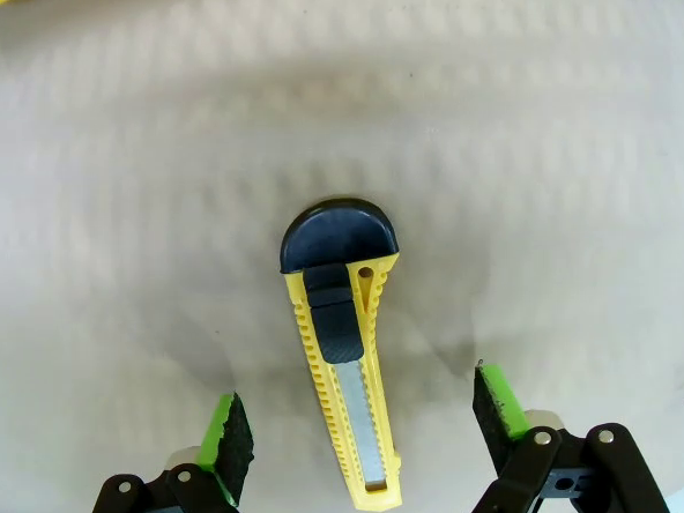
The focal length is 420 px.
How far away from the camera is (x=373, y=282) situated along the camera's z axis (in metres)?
0.13

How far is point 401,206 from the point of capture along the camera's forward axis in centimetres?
13.2

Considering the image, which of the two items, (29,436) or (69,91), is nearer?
(69,91)

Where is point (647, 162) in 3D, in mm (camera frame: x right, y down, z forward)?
(118, -36, 128)

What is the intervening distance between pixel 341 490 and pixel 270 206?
137 millimetres

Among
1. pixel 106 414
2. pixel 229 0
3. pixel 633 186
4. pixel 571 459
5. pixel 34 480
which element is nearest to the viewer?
pixel 571 459

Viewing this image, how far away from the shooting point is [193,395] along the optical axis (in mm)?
156

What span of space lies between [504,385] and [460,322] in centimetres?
3.4

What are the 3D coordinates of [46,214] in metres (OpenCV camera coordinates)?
(-0.111, -0.016, 0.129)

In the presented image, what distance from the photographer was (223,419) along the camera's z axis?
0.366ft

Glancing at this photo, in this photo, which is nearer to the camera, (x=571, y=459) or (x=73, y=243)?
(x=571, y=459)

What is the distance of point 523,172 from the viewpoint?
0.424 feet

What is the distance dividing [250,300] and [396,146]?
0.235 feet

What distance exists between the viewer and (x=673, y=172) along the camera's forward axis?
129 mm

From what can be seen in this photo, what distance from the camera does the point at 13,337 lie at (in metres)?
0.15

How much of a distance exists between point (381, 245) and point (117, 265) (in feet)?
0.31

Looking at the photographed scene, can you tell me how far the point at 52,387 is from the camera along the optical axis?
0.16m
